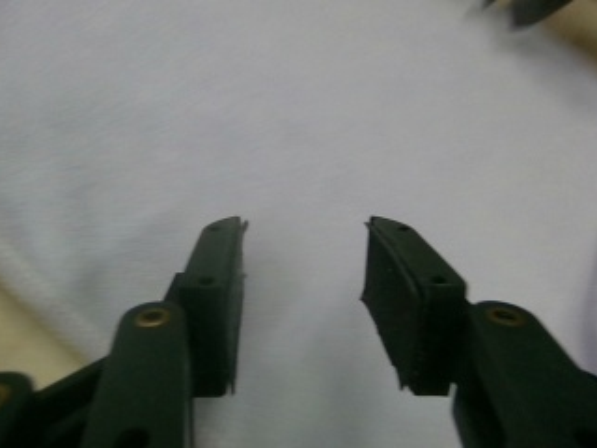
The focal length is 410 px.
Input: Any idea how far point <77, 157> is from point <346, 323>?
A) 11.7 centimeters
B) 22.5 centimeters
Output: A)
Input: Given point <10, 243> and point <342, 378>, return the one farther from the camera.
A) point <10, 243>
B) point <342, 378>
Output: B)
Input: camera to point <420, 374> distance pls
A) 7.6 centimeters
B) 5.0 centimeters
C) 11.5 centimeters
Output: A)
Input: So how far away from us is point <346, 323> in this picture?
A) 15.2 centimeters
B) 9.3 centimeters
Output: A)
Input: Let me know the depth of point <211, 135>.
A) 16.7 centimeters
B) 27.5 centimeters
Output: A)
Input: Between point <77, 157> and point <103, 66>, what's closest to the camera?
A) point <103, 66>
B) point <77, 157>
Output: B)
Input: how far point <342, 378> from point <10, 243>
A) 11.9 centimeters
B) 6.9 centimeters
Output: A)
